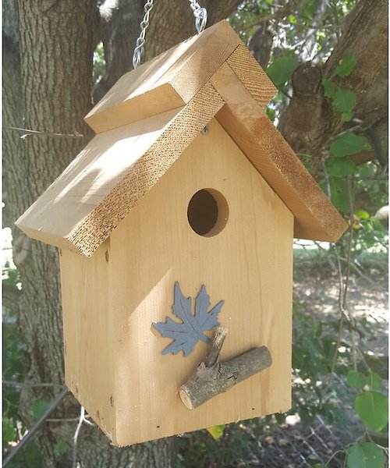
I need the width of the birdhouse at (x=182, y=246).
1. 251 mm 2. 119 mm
1.
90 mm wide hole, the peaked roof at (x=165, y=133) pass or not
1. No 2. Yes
1.
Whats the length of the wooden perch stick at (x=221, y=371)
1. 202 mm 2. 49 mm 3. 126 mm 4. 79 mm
4.
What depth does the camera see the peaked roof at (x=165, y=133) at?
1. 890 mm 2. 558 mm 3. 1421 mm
2.
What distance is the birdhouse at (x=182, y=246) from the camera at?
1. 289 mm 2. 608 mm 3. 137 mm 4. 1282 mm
2.
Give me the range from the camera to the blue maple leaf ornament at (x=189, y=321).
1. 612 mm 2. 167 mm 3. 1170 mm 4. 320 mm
1.
